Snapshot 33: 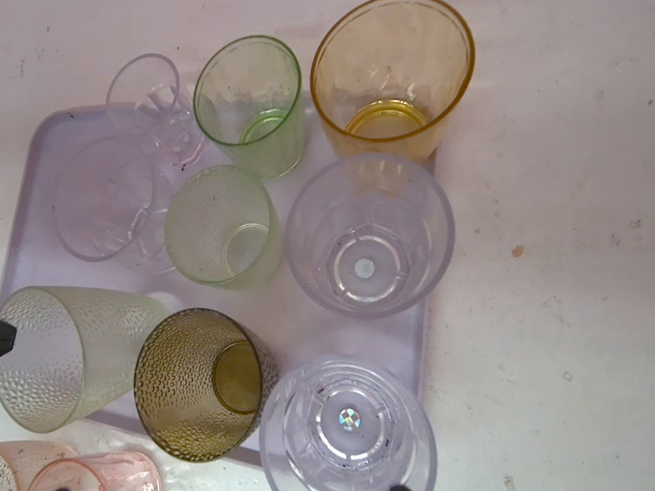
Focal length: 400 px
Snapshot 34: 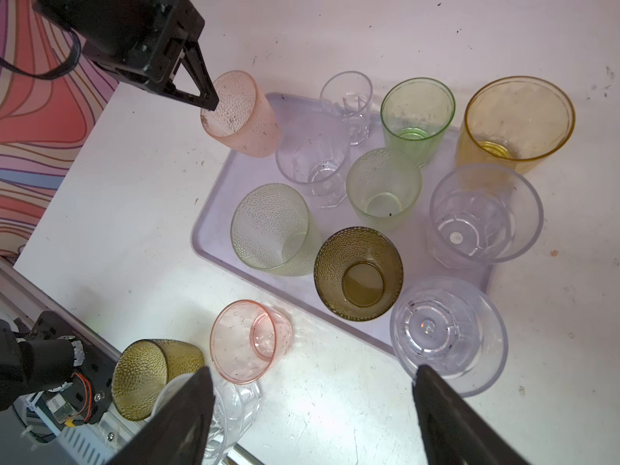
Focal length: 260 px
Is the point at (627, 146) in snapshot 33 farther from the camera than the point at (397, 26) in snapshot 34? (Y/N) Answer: N
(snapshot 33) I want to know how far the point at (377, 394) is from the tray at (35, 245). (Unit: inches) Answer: 13.3
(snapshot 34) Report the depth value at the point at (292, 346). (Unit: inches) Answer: 12.6
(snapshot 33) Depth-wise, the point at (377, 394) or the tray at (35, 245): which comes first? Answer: point at (377, 394)
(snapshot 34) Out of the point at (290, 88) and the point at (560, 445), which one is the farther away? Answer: point at (290, 88)
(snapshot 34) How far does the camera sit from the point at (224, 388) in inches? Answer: 10.1
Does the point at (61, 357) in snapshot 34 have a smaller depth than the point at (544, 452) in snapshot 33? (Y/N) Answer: N
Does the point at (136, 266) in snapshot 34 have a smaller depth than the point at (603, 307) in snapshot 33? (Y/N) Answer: N
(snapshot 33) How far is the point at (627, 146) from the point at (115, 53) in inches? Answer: 16.8
